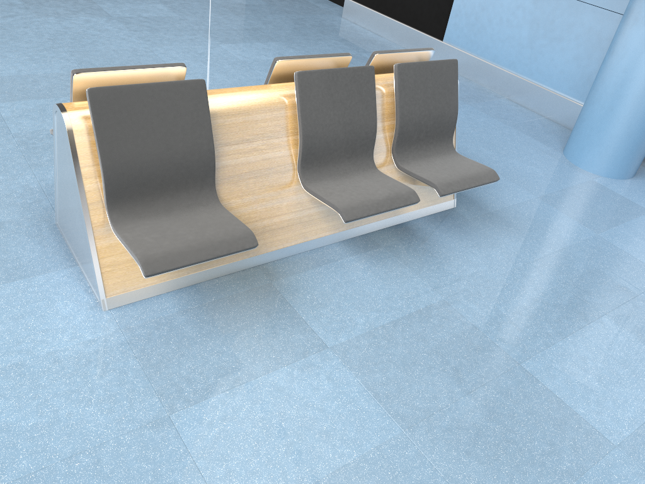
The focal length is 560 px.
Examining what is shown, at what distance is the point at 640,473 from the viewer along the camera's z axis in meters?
2.17

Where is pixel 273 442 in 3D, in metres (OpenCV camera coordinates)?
(-0.18, 0.73, 2.03)

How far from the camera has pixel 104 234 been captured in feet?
7.72

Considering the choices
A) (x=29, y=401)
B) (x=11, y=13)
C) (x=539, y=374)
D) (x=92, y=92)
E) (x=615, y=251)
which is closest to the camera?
(x=29, y=401)

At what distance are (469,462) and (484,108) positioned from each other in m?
4.02

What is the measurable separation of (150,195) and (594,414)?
6.93 feet

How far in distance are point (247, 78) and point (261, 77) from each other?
5.7 inches

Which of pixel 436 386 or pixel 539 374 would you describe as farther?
pixel 539 374

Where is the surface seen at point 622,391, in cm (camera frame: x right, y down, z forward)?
(135, 67, 252)

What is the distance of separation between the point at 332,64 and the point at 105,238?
150 cm

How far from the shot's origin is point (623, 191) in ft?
14.1

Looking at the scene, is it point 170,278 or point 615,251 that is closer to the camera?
point 170,278

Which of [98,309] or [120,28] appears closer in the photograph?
[98,309]

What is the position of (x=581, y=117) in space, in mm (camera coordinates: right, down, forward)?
(2084, -1000, 4491)

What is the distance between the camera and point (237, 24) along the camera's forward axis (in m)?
6.39

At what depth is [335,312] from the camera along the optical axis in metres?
2.65

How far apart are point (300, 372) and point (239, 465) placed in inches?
19.4

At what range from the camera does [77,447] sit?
6.22ft

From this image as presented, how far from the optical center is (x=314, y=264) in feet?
9.62

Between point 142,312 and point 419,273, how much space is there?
1.43 meters

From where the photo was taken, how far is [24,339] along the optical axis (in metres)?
2.23

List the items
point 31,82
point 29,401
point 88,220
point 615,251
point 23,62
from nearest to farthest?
1. point 29,401
2. point 88,220
3. point 615,251
4. point 31,82
5. point 23,62

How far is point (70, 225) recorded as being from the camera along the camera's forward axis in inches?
102
